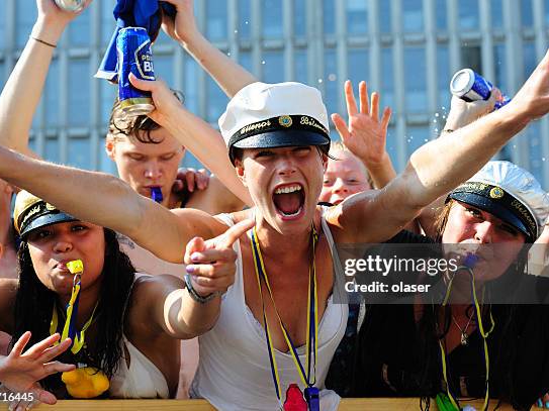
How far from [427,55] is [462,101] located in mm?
22009

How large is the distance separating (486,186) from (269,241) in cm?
77

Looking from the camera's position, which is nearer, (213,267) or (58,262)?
(213,267)

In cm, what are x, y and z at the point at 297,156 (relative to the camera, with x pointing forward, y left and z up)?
(360, -8, 16)

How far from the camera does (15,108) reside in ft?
15.4

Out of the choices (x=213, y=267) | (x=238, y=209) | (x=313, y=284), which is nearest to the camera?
(x=213, y=267)

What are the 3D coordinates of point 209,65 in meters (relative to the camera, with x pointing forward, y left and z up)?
(4.65, 0.27, 0.59)

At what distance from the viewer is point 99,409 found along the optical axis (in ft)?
12.0

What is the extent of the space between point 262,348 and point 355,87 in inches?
878

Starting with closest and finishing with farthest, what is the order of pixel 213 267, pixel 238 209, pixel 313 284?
pixel 213 267 < pixel 313 284 < pixel 238 209

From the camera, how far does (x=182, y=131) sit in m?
4.33

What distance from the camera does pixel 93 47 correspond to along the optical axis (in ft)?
89.2

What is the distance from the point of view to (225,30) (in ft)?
89.5

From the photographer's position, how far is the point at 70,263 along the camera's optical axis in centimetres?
389

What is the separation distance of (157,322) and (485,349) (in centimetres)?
111

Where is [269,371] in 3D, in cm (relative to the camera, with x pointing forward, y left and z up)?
(367, 2, -55)

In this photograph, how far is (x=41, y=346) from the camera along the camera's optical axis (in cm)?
351

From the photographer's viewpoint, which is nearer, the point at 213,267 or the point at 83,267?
the point at 213,267

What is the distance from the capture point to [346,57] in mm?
26824

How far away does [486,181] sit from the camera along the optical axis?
12.5 ft

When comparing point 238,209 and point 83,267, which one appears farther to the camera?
point 238,209

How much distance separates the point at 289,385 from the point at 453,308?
2.14ft

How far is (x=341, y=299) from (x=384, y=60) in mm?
23362
